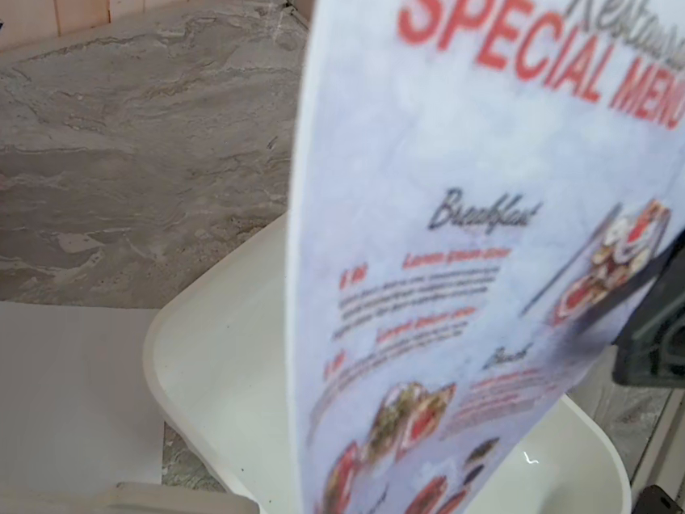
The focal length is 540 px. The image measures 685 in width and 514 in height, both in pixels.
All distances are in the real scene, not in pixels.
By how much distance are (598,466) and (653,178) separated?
1.320 feet

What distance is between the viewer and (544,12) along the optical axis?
6.7cm

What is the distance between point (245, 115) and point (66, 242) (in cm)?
23.7

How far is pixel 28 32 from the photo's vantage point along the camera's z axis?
562 millimetres

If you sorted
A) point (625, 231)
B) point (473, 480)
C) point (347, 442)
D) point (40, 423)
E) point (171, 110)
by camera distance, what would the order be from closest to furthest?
point (347, 442) < point (625, 231) < point (473, 480) < point (40, 423) < point (171, 110)

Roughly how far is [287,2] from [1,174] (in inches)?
17.94

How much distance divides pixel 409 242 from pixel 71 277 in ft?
1.44

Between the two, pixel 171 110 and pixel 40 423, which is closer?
pixel 40 423

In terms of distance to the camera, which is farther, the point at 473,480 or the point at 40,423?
the point at 40,423

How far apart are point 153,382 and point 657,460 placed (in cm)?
48.1

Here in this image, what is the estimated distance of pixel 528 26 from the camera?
0.218 feet

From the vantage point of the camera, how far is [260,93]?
2.070 ft

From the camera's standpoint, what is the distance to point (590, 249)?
0.11 metres

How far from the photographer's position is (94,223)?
47.4 centimetres

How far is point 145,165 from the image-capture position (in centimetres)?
52.6

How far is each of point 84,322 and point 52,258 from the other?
2.45 inches

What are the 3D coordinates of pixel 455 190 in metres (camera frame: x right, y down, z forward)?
(0.015, -0.009, 0.075)

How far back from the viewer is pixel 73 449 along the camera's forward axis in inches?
15.01

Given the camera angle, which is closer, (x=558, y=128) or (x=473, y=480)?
(x=558, y=128)

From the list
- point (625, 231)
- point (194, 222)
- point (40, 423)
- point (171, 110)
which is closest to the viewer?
point (625, 231)

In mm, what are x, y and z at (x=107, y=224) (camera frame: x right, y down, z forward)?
(-212, -28, 479)

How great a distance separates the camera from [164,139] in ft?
1.80

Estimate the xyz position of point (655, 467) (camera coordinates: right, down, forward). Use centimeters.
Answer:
(29.9, 18.8, 53.8)
